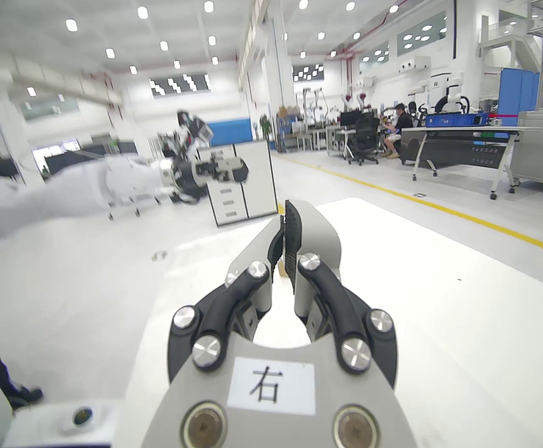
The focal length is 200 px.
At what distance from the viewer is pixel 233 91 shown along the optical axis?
613.7cm

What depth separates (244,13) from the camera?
4090 mm

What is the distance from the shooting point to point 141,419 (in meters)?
0.199

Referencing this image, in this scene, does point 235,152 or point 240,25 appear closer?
point 235,152

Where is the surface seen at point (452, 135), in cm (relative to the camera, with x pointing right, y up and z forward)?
(226.5, 100.8, 253.8)

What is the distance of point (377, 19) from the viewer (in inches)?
199.19

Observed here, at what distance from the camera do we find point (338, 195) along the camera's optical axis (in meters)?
2.913

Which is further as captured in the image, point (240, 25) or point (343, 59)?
point (343, 59)

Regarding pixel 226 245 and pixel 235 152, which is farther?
pixel 235 152

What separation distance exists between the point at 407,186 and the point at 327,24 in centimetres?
487.2

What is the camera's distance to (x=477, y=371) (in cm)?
18.6

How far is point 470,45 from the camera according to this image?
13.421ft

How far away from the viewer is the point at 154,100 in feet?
18.684

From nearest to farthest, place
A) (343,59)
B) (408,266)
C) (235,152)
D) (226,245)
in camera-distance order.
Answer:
1. (408,266)
2. (226,245)
3. (235,152)
4. (343,59)

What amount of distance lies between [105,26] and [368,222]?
5.712 meters

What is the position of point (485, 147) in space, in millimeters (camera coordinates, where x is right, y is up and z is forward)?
(2391, 749, 2191)

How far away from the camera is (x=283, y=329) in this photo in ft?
0.920

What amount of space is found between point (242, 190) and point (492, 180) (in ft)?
10.516

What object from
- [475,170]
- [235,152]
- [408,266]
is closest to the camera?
[408,266]

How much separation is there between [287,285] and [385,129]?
5259 mm

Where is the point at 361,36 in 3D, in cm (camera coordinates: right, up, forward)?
(247.6, 522.8, 572.0)

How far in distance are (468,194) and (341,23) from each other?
5375 millimetres

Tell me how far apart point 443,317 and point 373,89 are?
25.238 ft
